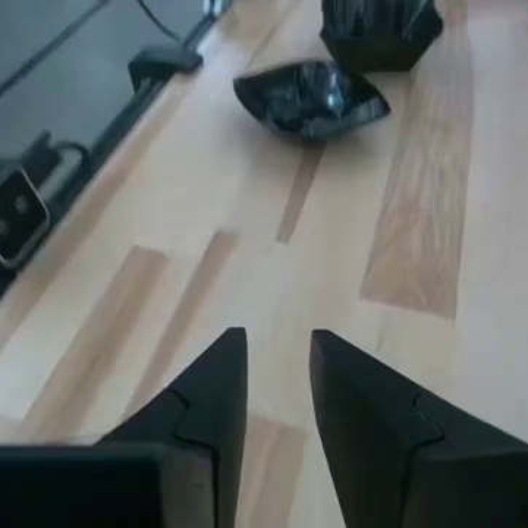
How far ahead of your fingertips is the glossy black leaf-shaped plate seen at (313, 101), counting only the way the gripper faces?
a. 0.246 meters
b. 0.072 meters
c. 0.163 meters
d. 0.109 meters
a. 0.246 meters
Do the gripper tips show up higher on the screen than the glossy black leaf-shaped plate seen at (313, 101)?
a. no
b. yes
a. no
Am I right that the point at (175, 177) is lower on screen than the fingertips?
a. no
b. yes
a. no
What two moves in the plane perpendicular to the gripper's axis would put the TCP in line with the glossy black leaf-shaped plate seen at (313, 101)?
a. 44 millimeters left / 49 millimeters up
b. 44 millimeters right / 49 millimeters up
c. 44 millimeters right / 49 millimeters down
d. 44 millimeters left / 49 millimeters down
b. 44 millimeters right / 49 millimeters up
